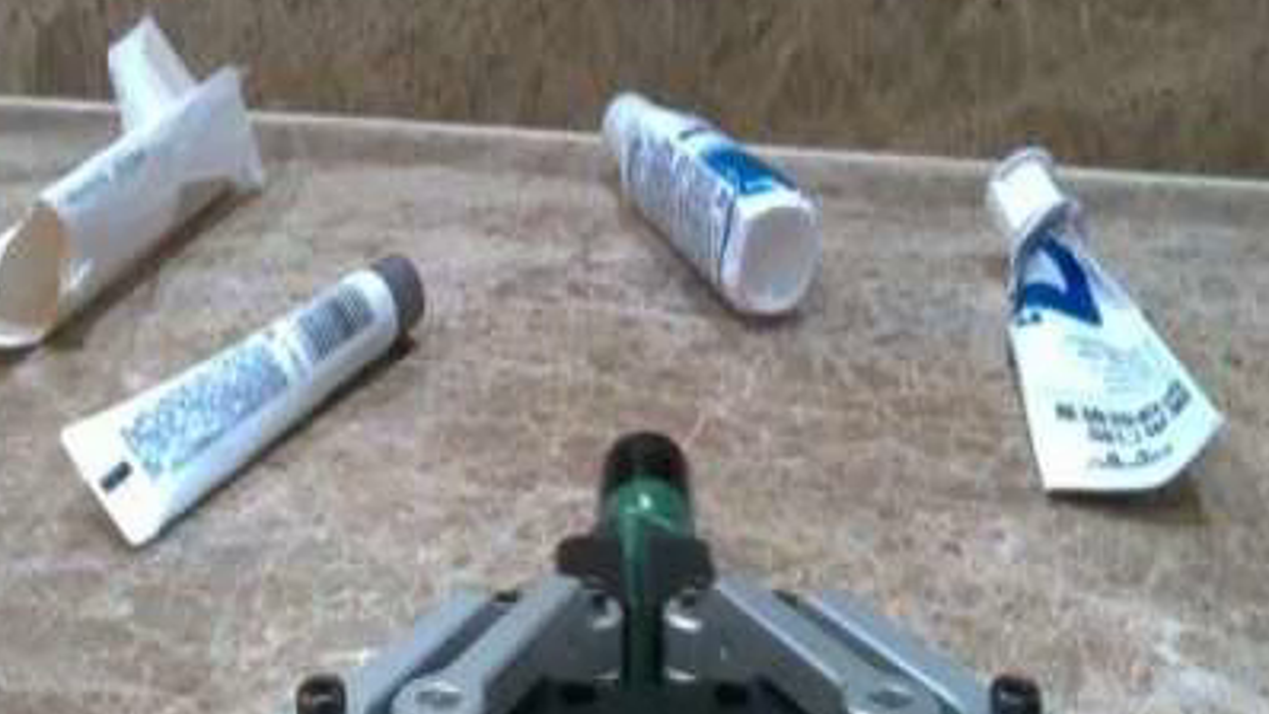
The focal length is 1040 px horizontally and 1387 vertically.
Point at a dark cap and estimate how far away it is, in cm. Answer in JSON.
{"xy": [393, 269], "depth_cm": 34.2}
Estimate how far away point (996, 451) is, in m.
0.31
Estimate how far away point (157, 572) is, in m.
0.26
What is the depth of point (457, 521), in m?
0.28
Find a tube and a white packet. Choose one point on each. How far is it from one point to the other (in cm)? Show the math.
Tube: pixel (154, 454), depth ~ 27.3 cm
White packet: pixel (180, 151), depth ~ 39.8 cm
Gap across the image ~ 7.9 cm
Depth gap = 39.8 - 27.3 = 12.5 cm
Straight-line distance = sqrt(gap across the image**2 + depth gap**2) = sqrt(7.9**2 + 12.5**2) = 14.8 cm
